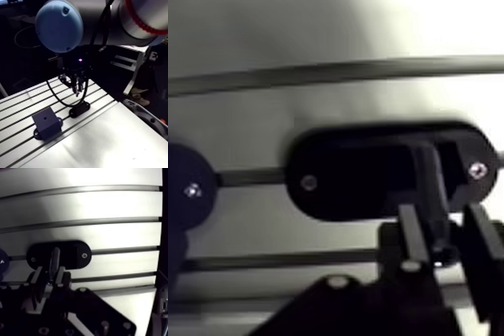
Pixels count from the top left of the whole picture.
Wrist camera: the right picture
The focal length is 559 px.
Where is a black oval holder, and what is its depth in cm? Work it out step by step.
Location: (355, 171)
Opposite edges: (300, 136), (473, 202)
Span in the image = √((473 − 300)² + (202 − 136)²) = 185 px
Actual span ≈ 9.0 cm
Distance from the camera = focal length × actual span / span in the image = 559 × 9.0 / 185 = 27.2 cm
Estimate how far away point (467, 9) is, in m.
0.243
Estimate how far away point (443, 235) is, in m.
0.175
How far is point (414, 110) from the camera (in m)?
0.263
